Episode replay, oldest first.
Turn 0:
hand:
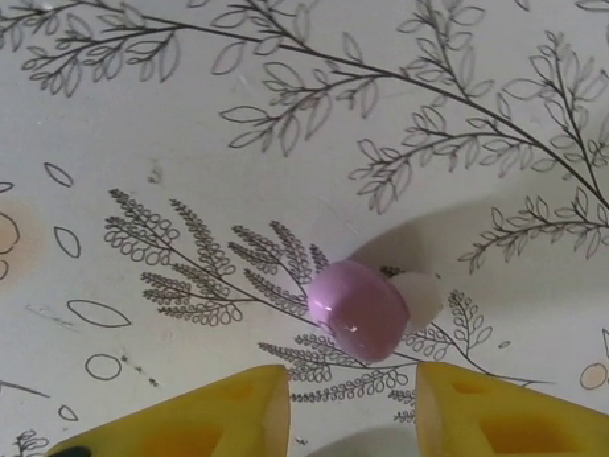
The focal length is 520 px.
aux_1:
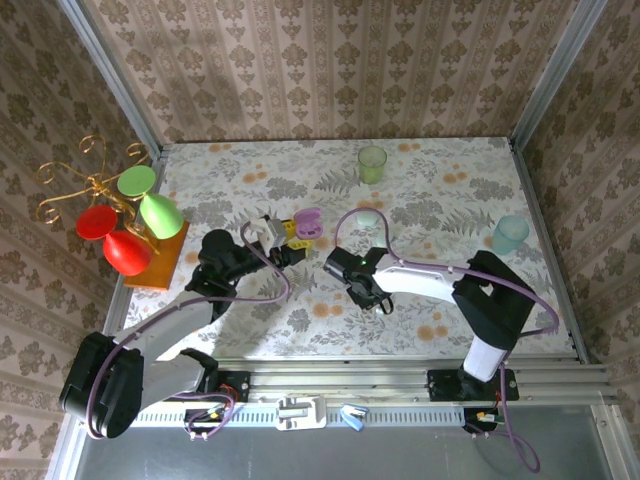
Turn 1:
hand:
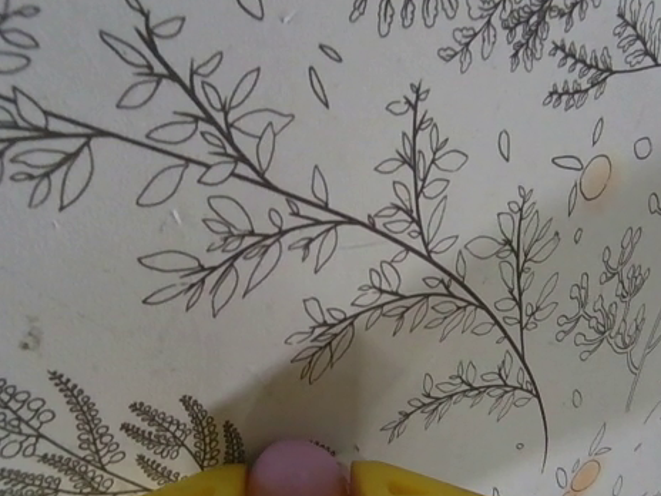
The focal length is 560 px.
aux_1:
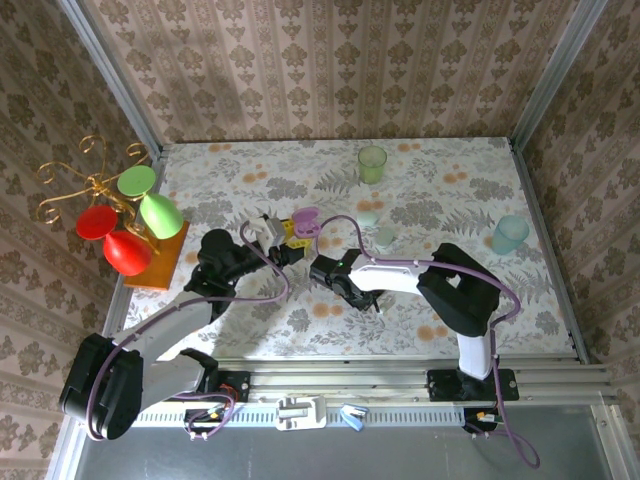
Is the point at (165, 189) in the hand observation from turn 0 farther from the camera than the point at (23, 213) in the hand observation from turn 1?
Yes
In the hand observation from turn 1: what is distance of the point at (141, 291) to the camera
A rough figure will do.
3 inches
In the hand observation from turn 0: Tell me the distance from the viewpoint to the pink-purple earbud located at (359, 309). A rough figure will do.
4 inches
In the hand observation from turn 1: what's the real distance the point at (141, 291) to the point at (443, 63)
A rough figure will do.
2 inches
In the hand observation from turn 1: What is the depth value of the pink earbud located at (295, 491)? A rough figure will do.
3 inches
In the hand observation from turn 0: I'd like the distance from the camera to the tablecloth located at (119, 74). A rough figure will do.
3 inches
